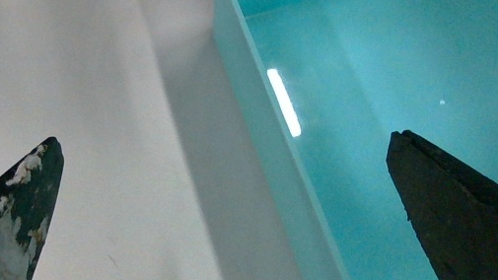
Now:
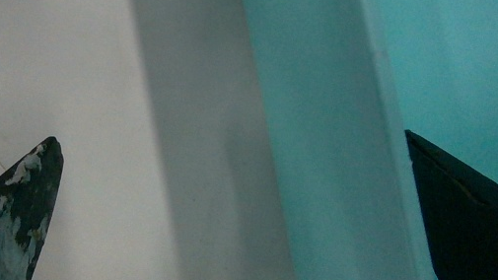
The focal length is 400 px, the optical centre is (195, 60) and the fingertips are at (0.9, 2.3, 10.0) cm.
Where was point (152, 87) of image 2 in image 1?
[203, 196]
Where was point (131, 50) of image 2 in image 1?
[186, 174]
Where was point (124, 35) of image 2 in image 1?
[180, 165]
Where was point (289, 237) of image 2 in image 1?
out of view
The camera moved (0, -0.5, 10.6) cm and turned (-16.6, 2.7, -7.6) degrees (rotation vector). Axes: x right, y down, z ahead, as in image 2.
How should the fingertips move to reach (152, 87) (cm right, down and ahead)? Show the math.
Match in image 1: (203, 196)
Lens distortion: small, but there's too little parallax to triangulate reliably
Depth by eye ≈ 14.3 cm
Right of the camera = (x − centre x) × depth ÷ focal length = (152 − 195) × 14.3 ÷ 400 = -1.5 cm
Down from the camera = (y − centre y) × depth ÷ focal length = (87 − 60) × 14.3 ÷ 400 = 1.0 cm
Offset = (right, down, depth) − fingertips = (-1.5, 1.0, 14.3) − (0.9, 2.3, 10.0) = (-2.4, -1.3, 4.3) cm
Between the fingers? no
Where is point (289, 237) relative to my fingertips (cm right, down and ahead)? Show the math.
Match in image 1: out of view, so can't triangulate
Depth by eye ≈ 14.4 cm
Right of the camera = (x − centre x) × depth ÷ focal length = (289 − 195) × 14.4 ÷ 400 = 3.4 cm
Down from the camera = (y − centre y) × depth ÷ focal length = (237 − 60) × 14.4 ÷ 400 = 6.4 cm
Offset = (right, down, depth) − fingertips = (3.4, 6.4, 14.4) − (0.9, 2.3, 10.0) = (2.5, 4.1, 4.4) cm
Between the fingers? no
